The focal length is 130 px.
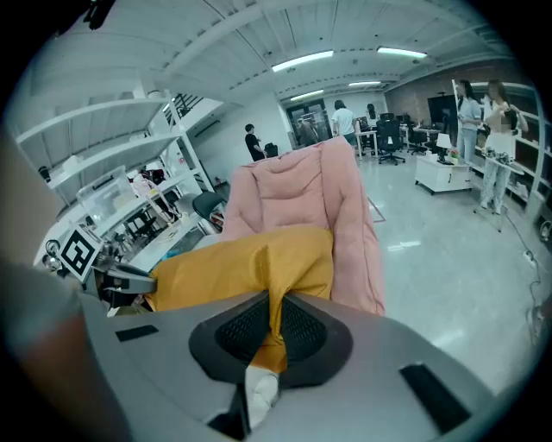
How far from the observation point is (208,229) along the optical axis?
179.5 cm

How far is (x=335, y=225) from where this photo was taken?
0.452 metres

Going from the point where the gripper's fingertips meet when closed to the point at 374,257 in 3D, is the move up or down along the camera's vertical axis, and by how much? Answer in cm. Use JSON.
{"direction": "down", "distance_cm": 2.9}

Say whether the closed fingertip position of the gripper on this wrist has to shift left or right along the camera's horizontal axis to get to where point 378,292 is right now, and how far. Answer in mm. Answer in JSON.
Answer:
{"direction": "right", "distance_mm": 219}

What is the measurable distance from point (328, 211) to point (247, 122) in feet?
15.756

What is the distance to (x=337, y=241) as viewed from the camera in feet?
1.300

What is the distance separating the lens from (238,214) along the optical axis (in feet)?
2.143

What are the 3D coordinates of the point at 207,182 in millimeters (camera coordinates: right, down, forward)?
(-747, -467, 1288)

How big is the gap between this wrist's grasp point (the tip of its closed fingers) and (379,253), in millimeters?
338

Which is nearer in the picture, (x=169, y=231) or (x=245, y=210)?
(x=245, y=210)

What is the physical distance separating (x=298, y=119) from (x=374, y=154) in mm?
3642

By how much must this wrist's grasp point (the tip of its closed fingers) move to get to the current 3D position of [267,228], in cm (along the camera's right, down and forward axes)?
(-3.6, -3.6, 58.8)

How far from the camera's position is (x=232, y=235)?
1.946ft

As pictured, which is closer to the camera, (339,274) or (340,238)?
(339,274)

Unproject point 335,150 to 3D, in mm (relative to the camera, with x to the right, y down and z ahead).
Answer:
(258, -326, 494)

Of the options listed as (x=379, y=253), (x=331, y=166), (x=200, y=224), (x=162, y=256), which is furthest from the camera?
(x=200, y=224)

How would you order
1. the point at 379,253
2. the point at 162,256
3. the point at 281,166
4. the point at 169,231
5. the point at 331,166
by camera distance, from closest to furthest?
the point at 379,253
the point at 331,166
the point at 281,166
the point at 162,256
the point at 169,231

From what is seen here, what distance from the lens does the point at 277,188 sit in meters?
0.661

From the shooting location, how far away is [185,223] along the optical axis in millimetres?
1088

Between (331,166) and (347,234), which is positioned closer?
(347,234)

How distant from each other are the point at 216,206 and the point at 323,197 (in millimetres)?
1027

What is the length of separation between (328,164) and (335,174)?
0.238 feet

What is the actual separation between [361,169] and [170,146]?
3496 millimetres

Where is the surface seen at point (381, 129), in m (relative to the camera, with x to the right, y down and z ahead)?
(2.299, -2.093, 1.969)

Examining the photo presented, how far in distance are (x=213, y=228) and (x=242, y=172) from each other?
135.2 centimetres

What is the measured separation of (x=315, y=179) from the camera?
589 mm

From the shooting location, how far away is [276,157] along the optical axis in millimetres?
667
